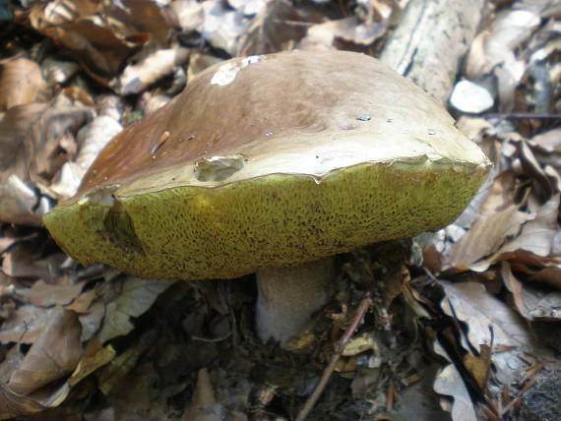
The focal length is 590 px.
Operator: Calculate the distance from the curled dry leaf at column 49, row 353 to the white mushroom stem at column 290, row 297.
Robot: Estimated: 8.5 cm.
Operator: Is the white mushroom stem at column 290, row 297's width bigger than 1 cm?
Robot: Yes.
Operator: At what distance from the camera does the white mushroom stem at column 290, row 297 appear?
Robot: Around 20.2 cm.
